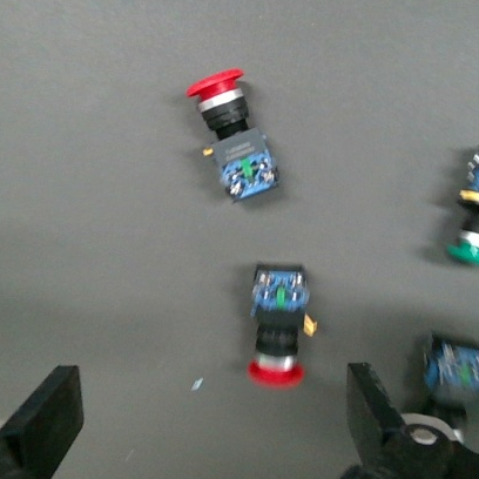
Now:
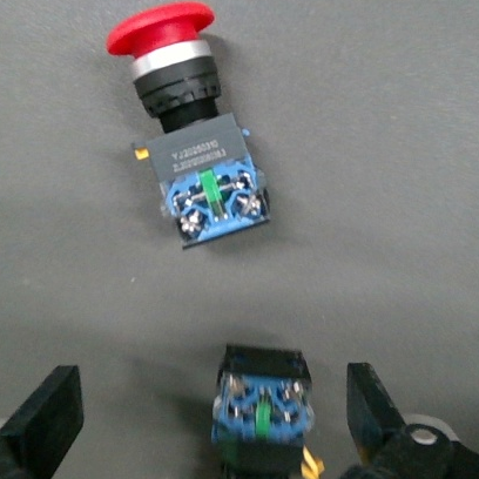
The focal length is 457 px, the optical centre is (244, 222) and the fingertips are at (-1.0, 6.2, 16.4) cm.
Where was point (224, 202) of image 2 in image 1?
[254, 175]
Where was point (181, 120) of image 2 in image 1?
[228, 132]
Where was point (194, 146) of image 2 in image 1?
[237, 145]
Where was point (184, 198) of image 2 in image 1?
[232, 175]
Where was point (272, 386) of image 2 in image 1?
[286, 278]
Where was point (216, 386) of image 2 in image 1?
[253, 281]
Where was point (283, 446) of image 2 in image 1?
[292, 313]
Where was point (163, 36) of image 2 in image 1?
[218, 89]
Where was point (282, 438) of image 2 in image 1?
[292, 307]
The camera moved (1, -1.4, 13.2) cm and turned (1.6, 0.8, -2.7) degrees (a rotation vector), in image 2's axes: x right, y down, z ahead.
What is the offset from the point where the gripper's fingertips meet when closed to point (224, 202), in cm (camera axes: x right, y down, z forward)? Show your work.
In image 1: (254, 175)
Lens distortion: small
Without the rotation = (254, 175) rotated by (-1.6, -0.8, 2.7) degrees = (249, 188)
Parallax in x = 249 - 224 = 25 px
Pixels from centre = 249 - 244 = 5 px
Depth = (focal length * move right - pixels from centre * move ahead) / parallax = (457 * 1 - 5 * 13.2) / 25 = (457 - 66) / 25 = 391 / 25 = 15.6 cm
Right of the camera = (x - centre x) * depth / focal length = (224 - 244) * 15.6 / 457 = -0.7 cm
Down from the camera = (y - centre y) * depth / focal length = (202 - 222) * 15.6 / 457 = -0.7 cm
From the fingertips = (right, down, depth) - fingertips = (-0.7, -0.7, 15.6) - (-1.0, 6.2, 16.4) = (0.3, -6.9, -0.8) cm
Would the fingertips close on that exact spot? no
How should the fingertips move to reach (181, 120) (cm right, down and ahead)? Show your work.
In image 1: (228, 132)
Lens distortion: small
Without the rotation = (228, 132) rotated by (-1.6, -0.8, 2.7) degrees = (226, 144)
Parallax in x = 226 - 181 = 45 px
Pixels from centre = 226 - 244 = -18 px
Depth = (focal length * move right - pixels from centre * move ahead) / parallax = (457 * 1 - (-18) * 13.2) / 45 = (457 - (-237.6)) / 45 = 694.6 / 45 = 15.4 cm
Right of the camera = (x - centre x) * depth / focal length = (181 - 244) * 15.4 / 457 = -2.1 cm
Down from the camera = (y - centre y) * depth / focal length = (120 - 222) * 15.4 / 457 = -3.4 cm
From the fingertips = (right, down, depth) - fingertips = (-2.1, -3.4, 15.4) - (-1.0, 6.2, 16.4) = (-1.1, -9.6, -1.0) cm
Would the fingertips close on that exact spot? no
